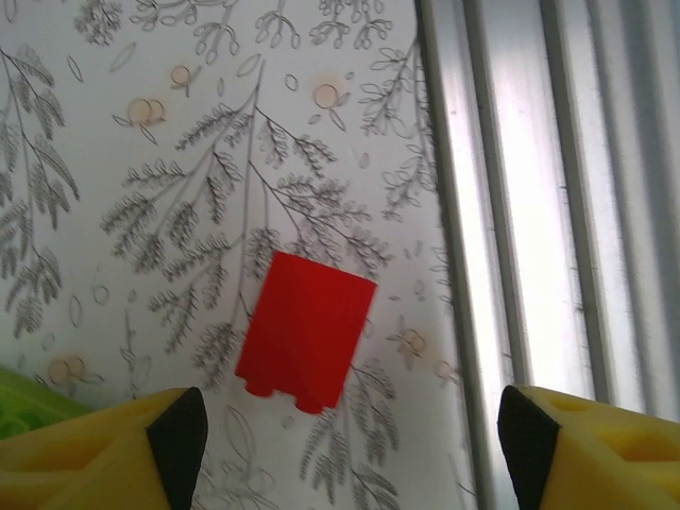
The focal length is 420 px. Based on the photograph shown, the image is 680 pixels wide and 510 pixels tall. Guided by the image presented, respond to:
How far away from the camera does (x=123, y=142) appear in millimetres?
153

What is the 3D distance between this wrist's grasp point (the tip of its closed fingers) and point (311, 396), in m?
0.028

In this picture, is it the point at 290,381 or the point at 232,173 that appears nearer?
the point at 290,381

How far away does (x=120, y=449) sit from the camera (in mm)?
64

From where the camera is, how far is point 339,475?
14.8cm

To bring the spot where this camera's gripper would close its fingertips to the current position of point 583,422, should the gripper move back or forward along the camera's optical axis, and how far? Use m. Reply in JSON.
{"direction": "back", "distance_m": 0.023}

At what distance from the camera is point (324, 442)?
0.488ft

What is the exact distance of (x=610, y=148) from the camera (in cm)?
15.0

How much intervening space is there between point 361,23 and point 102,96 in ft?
0.330

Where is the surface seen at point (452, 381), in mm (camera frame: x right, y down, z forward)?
(39, 45, 149)

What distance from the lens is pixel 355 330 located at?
119 millimetres

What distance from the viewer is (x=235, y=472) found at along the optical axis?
0.149m

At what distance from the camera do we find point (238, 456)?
0.149 metres

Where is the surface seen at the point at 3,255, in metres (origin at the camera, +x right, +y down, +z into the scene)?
(-0.126, 0.000, 0.152)

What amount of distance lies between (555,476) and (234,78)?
0.504 feet

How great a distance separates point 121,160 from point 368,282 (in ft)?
0.343

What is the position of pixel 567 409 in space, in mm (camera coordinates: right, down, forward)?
(42, 29, 77)

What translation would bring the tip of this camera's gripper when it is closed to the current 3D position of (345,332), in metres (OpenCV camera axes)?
(-0.001, -0.012, 0.025)

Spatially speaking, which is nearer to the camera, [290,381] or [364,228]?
[290,381]

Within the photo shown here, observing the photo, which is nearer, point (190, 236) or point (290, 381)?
point (290, 381)

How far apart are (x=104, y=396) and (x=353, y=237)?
4.25 inches

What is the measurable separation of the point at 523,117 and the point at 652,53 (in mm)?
54

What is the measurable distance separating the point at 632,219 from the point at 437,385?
93mm

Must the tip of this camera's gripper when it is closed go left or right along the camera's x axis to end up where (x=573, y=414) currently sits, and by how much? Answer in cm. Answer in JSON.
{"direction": "right", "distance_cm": 4.0}

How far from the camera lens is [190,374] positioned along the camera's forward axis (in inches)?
5.90
